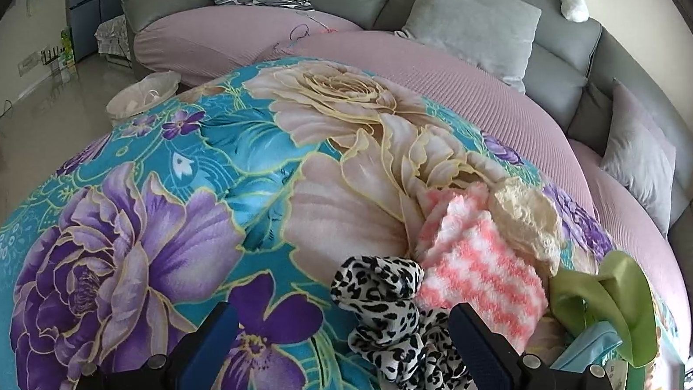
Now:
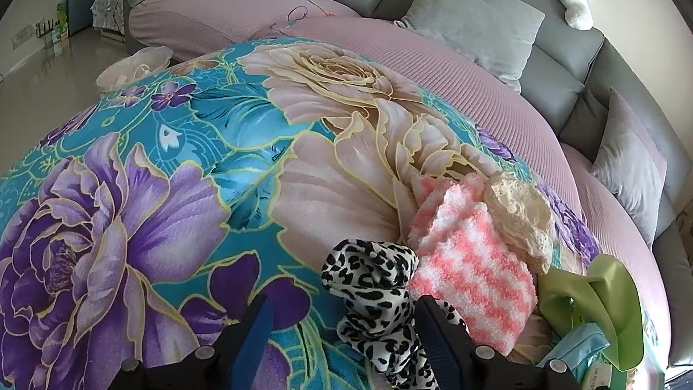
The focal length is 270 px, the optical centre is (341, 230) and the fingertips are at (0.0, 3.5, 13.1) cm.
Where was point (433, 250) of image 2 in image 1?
[439, 261]
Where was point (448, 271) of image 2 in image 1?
[455, 280]
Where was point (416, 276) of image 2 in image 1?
[423, 287]
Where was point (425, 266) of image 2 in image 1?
[432, 277]
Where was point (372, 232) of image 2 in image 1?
[381, 247]
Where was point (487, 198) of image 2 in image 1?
[491, 206]
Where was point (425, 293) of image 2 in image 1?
[434, 303]
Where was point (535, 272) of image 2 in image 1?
[545, 275]
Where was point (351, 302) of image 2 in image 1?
[359, 315]
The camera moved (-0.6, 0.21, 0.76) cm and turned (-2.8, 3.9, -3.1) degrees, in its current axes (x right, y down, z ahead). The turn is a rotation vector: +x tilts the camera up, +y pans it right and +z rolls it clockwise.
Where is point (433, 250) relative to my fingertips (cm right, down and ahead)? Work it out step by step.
Same point in image 1: (439, 261)
Lens distortion: small
Corrected for the turn = (439, 261) rotated by (2.8, -3.9, 3.1) degrees = (417, 252)
Disparity in x = 417 - 433 = -16 px
Pixels from centre = 417 - 341 = 76 px
Depth = (focal length · move right - pixels from centre · move ahead) / disparity = (270 · (-0.6) - 76 · 0.76) / (-16) = (-162 - 57.76) / (-16) = -219.76 / (-16) = 13.7 cm
Right of the camera ≈ 4.9 cm
Down from the camera ≈ 1.1 cm
From the fingertips = (right, down, depth) - fingertips = (4.9, 1.1, 13.7) - (0.0, 3.5, 13.1) = (4.9, -2.4, 0.6) cm
Would the fingertips close on that exact spot? no
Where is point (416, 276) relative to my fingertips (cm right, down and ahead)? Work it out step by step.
Same point in image 1: (423, 287)
Lens distortion: too large to triangulate
Depth by eye ≈ 14.1 cm
Right of the camera = (x - centre x) · depth / focal length = (416 - 341) · 14.1 / 270 = 3.9 cm
Down from the camera = (y - centre y) · depth / focal length = (276 - 230) · 14.1 / 270 = 2.4 cm
From the fingertips = (right, down, depth) - fingertips = (3.9, 2.4, 14.1) - (0.0, 3.5, 13.1) = (3.9, -1.1, 1.0) cm
Would the fingertips close on that exact spot? maybe
